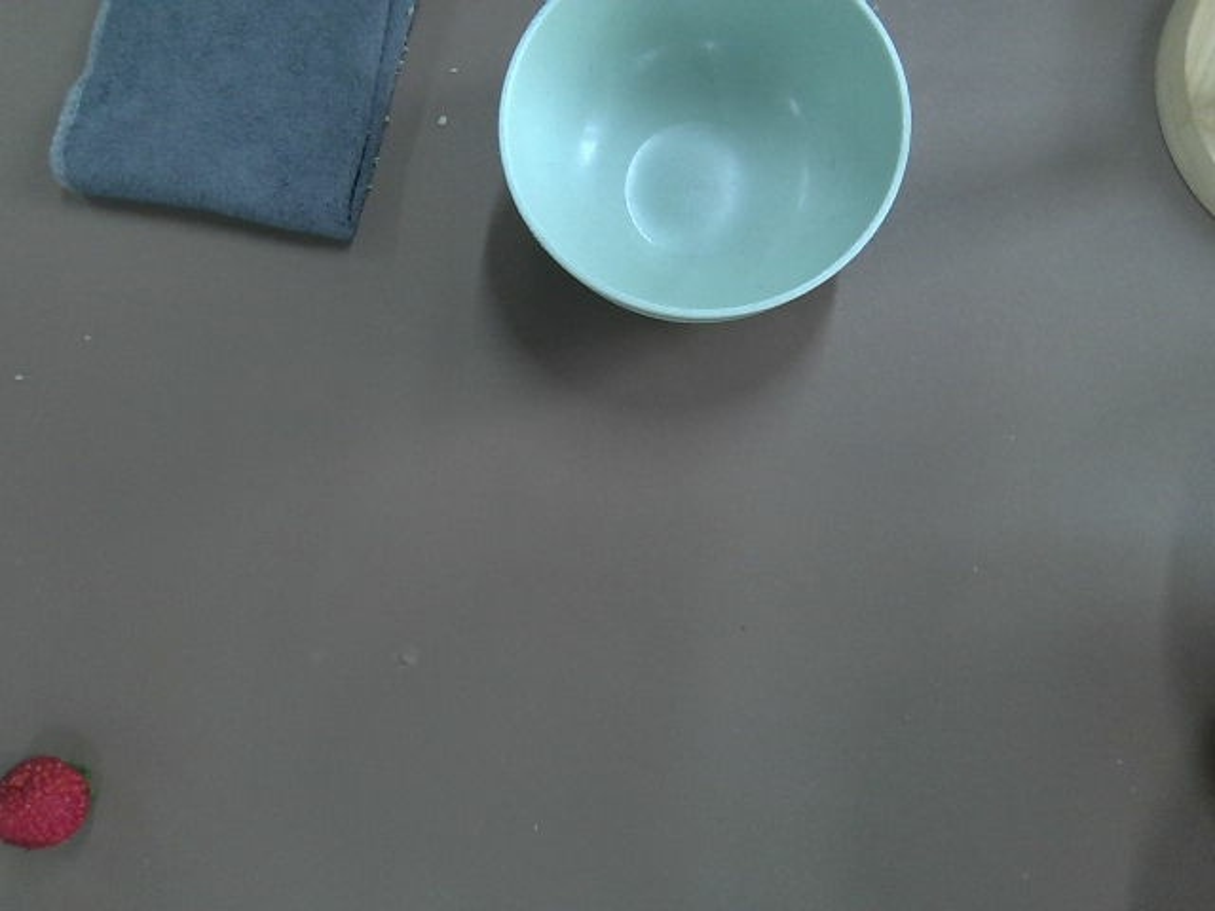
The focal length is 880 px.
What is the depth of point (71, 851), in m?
0.32
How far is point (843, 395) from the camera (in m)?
0.33
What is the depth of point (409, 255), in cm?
34.6
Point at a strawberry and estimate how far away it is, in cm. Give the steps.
Location: (44, 792)
Opposite edges: (45, 756), (45, 847)
Size in the image = 847 − 756 = 91 px
Real size ≈ 3.1 cm
Depth = focal length × real size ÷ size in the image = 880 × 3.1 ÷ 91 = 30.0 cm
